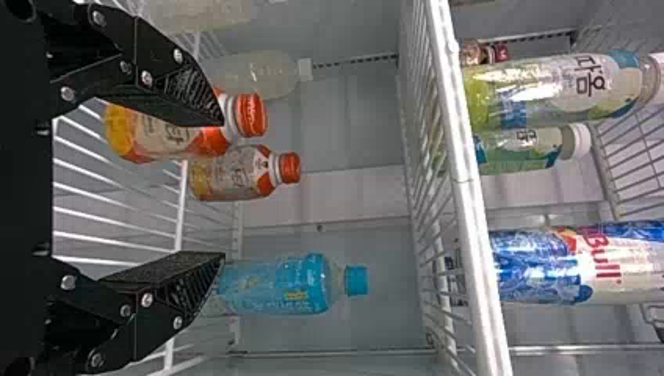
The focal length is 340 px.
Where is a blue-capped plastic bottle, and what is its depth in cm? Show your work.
Position in the image: (296, 285)
Endpoints: (292, 257), (292, 314)
Size in the image = 314 - 257 = 57 px
Physical size ≈ 5.9 cm
Depth = focal length · physical size / size in the image = 340 · 5.9 / 57 = 35.2 cm
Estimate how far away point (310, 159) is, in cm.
59.0
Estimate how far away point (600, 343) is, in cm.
43.2
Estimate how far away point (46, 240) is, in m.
0.082
